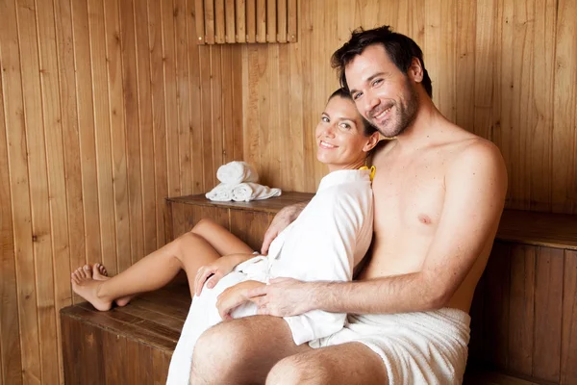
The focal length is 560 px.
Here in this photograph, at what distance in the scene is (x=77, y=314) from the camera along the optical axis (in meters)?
2.38

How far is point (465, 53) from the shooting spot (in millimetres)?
2510

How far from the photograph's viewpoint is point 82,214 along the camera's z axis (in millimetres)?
2523

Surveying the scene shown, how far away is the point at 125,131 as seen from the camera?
105 inches

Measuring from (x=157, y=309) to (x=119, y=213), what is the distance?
538 millimetres

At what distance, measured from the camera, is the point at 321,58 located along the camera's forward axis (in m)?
3.00

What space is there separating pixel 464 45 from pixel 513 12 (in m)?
0.24

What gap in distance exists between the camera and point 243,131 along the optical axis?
131 inches

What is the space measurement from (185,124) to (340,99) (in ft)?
4.50

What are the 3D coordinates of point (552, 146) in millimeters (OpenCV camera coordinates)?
(1113, -193, 2342)

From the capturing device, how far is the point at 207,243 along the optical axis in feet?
7.64

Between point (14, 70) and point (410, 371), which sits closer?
point (410, 371)

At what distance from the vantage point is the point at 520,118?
240cm

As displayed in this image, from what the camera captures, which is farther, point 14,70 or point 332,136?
point 14,70

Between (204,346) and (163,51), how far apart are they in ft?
6.00

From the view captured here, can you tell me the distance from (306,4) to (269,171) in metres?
0.97

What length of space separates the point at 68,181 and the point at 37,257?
1.15ft

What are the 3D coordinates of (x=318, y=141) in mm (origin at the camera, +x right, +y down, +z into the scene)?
(98, -167, 1804)

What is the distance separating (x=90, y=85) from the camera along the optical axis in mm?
2521

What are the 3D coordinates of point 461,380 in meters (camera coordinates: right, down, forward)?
(0.47, 0.51, 1.50)

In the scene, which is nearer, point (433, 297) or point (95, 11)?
point (433, 297)

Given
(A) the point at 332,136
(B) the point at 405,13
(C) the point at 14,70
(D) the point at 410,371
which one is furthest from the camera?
(B) the point at 405,13

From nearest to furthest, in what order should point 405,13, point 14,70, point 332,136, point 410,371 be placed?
point 410,371 → point 332,136 → point 14,70 → point 405,13
